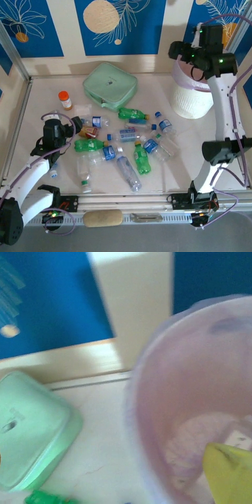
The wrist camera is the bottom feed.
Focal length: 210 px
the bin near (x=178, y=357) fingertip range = 23 centimetres
